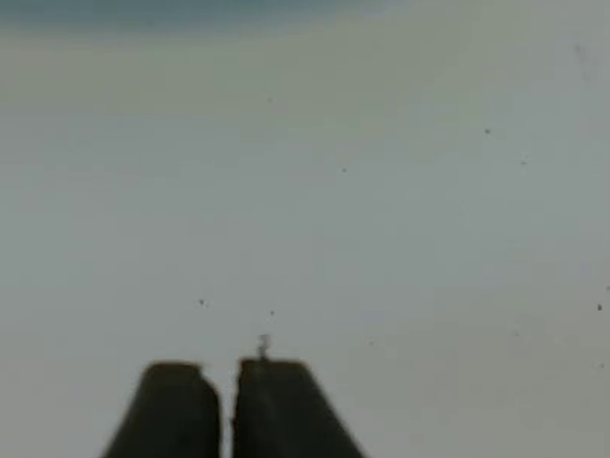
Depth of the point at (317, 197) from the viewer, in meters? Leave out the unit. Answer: 0.321
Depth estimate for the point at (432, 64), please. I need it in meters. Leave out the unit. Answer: 0.356
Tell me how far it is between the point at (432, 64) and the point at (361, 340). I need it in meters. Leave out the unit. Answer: 0.095
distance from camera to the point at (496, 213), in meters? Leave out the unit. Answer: 0.319
